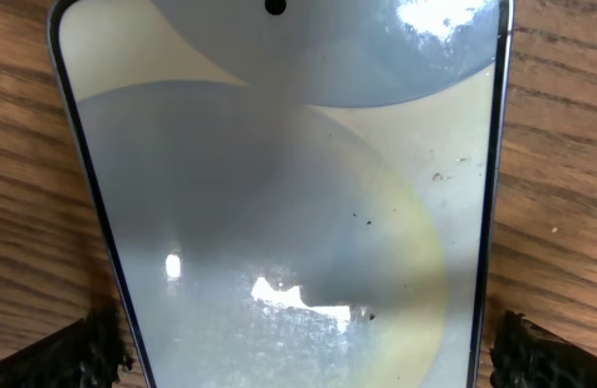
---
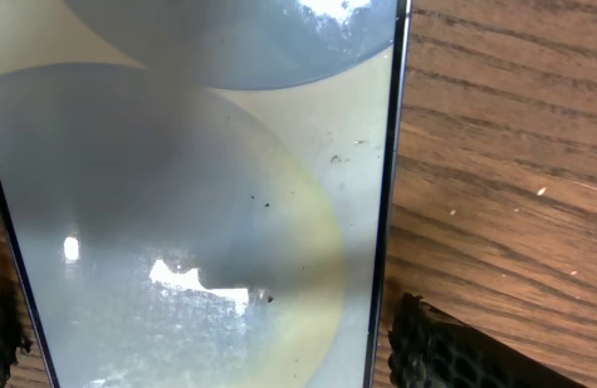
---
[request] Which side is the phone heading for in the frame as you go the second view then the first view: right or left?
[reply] right
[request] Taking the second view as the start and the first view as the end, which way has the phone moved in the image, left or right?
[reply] right
